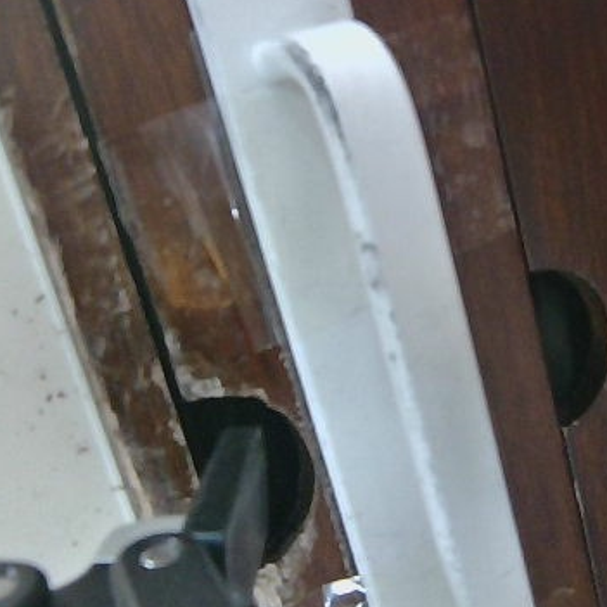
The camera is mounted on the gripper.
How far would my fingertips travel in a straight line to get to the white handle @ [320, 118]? 7.1cm
